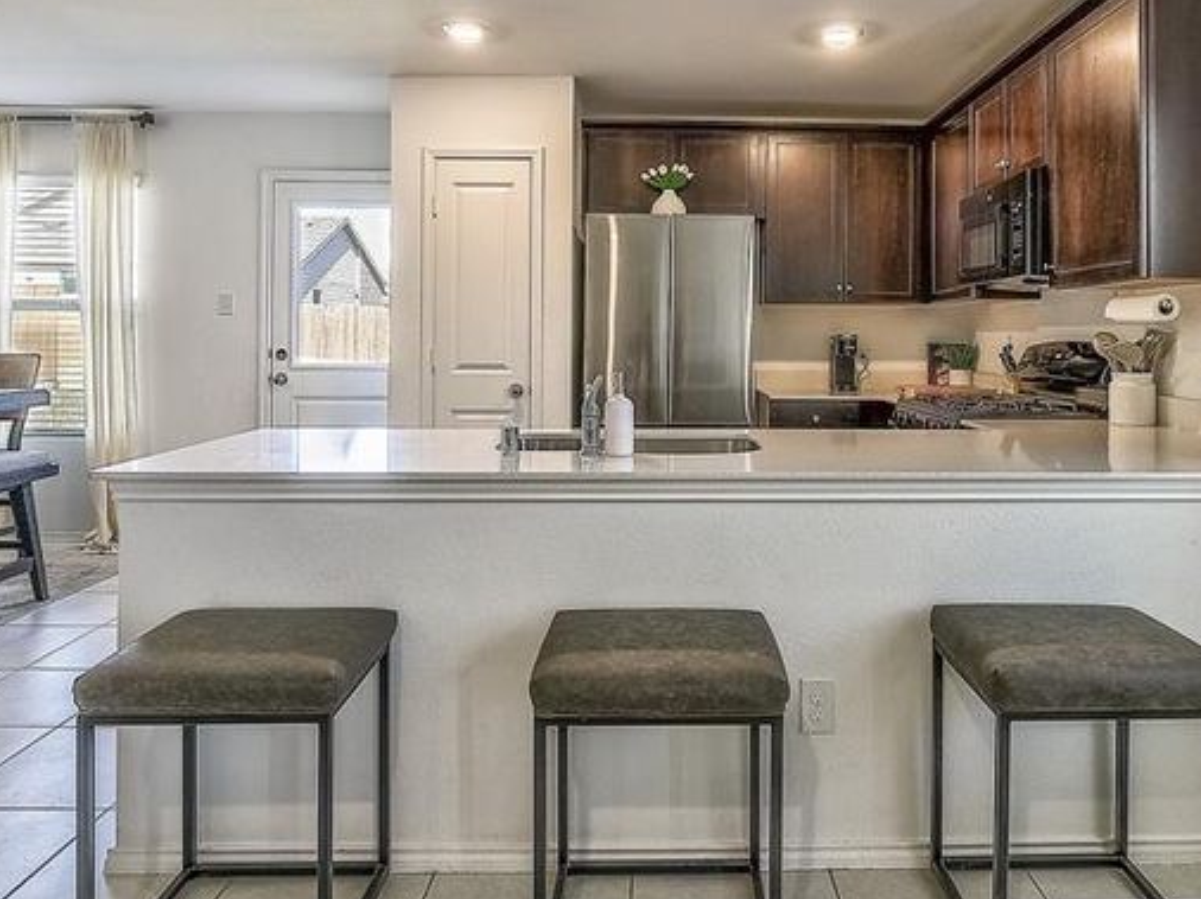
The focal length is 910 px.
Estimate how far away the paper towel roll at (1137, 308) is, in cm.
298.2
